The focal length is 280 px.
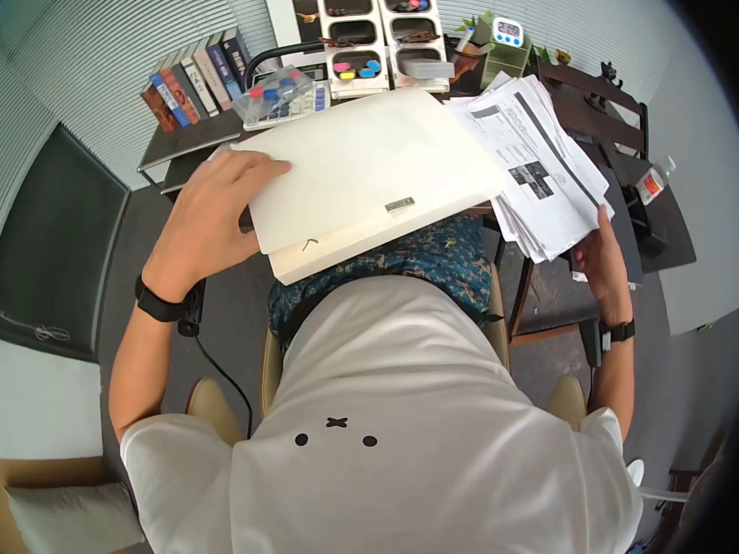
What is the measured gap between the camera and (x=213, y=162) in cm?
23.6

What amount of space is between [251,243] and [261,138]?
0.643 feet

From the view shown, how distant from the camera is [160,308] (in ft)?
0.746

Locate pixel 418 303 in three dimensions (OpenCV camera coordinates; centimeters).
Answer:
(6.2, 3.3, 34.9)

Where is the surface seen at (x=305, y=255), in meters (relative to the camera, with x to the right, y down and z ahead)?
(-0.070, -0.024, 0.306)

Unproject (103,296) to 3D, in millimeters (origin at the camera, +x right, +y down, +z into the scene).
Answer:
(-1642, 125, 1182)

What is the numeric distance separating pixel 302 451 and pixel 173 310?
191 millimetres

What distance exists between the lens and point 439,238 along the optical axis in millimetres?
579

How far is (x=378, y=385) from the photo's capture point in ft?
0.849

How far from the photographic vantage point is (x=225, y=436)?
282 millimetres

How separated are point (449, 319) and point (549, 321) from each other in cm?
103.0

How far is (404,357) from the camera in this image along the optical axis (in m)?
0.290

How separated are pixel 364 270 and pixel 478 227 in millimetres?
308

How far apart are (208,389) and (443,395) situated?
29.1cm

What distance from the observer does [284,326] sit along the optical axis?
49.8cm

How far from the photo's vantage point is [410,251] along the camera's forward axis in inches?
21.73

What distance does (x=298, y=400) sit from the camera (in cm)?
25.2
